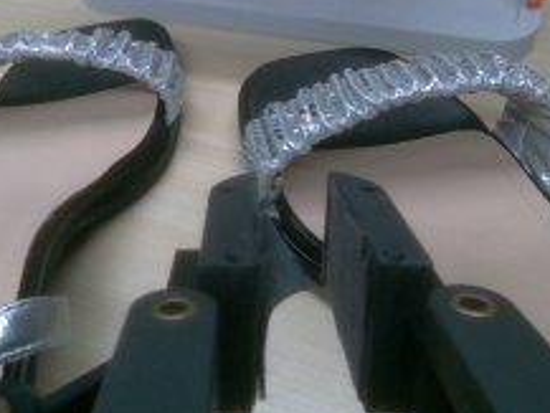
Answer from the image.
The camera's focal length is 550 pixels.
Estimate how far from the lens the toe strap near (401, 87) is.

Close to 162 mm.

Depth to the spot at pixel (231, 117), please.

Roughly 229 mm.

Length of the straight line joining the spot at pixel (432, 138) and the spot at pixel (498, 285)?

roughly 73 mm

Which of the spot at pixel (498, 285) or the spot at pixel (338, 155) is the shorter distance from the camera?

That would be the spot at pixel (498, 285).

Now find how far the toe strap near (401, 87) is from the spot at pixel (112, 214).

That's roughly 107 mm.

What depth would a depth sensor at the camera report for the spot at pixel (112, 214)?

Roughly 195 mm.

